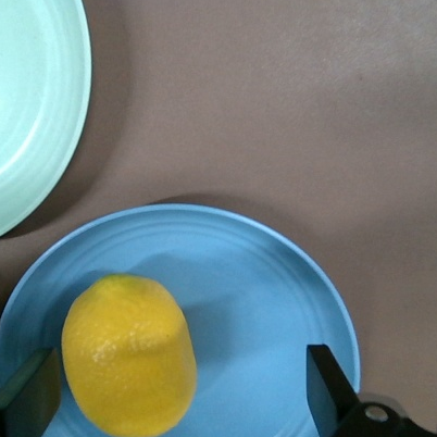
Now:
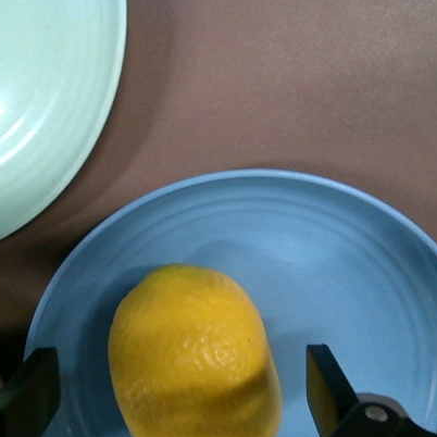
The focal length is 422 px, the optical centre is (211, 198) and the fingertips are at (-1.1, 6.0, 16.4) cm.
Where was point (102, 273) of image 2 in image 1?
[63, 274]
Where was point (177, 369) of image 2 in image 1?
[111, 354]
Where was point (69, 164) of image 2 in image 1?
[43, 185]
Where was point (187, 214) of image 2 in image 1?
[133, 233]
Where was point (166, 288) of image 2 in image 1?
[108, 293]
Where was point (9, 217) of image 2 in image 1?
out of view
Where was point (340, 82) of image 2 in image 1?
[263, 134]
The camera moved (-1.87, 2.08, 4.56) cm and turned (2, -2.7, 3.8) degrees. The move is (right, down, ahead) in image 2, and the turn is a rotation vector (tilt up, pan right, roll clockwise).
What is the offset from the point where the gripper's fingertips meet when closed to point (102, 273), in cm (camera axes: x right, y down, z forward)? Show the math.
Match in image 1: (63, 274)
Lens distortion: small
With the camera's turn undone = (63, 274) rotated by (-2, 2.7, -3.8) degrees = (90, 297)
Parallax in y = 297 - 273 = 24 px
Pixels from centre = 297 - 198 = 99 px
Depth = (focal length * move down - pixels from centre * move ahead) / parallax = (422 * 2.08 - 99 * 4.56) / 24 = (877.76 - 451.44) / 24 = 426.32 / 24 = 17.8 cm
Right of the camera = (x - centre x) * depth / focal length = (102 - 211) * 17.8 / 422 = -4.6 cm
Down from the camera = (y - centre y) * depth / focal length = (273 - 198) * 17.8 / 422 = 3.2 cm
Offset = (right, down, depth) - fingertips = (-4.6, 3.2, 17.8) - (-1.1, 6.0, 16.4) = (-3.5, -2.8, 1.4) cm
Between the fingers? no
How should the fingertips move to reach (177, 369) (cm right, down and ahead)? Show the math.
Match in image 1: (111, 354)
Lens distortion: small
With the camera's turn undone = (111, 354) rotated by (-2, 2.7, -3.8) degrees = (142, 375)
Parallax in x = 142 - 177 = -35 px
Pixels from centre = 142 - 211 = -69 px
Depth = (focal length * move right - pixels from centre * move ahead) / parallax = (422 * (-1.87) - (-69) * 4.56) / (-35) = (-789.14 - (-314.64)) / (-35) = -474.5 / (-35) = 13.6 cm
Right of the camera = (x - centre x) * depth / focal length = (177 - 211) * 13.6 / 422 = -1.1 cm
Down from the camera = (y - centre y) * depth / focal length = (369 - 198) * 13.6 / 422 = 5.5 cm
Offset = (right, down, depth) - fingertips = (-1.1, 5.5, 13.6) - (-1.1, 6.0, 16.4) = (0.0, -0.5, -2.8) cm
Between the fingers? maybe
